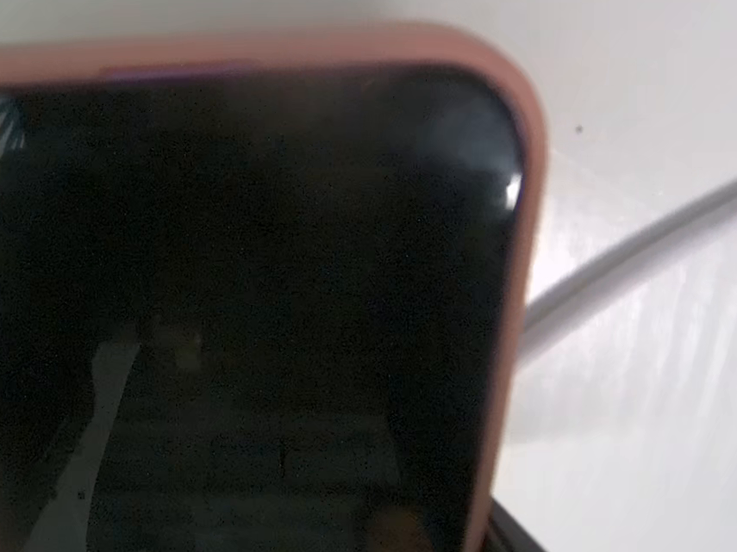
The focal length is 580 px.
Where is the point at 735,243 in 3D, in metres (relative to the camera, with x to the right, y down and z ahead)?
(0.056, -0.006, 0.110)

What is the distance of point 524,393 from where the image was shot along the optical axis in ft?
0.379

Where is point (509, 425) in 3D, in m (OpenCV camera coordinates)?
(0.023, 0.024, 0.118)

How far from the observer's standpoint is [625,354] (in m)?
0.116

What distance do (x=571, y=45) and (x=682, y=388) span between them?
64mm

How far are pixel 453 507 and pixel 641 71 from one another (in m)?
0.063

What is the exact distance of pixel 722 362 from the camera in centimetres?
12.1

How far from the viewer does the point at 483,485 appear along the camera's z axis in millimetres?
87

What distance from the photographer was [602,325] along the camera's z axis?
0.112 metres

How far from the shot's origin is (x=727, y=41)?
0.304ft

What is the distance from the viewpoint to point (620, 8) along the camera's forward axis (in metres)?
0.086

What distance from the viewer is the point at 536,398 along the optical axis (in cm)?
11.7

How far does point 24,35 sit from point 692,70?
9.4 cm

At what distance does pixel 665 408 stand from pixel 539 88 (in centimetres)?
6.3

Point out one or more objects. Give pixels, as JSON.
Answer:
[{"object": "pink-cased phone", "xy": [202, 298]}]
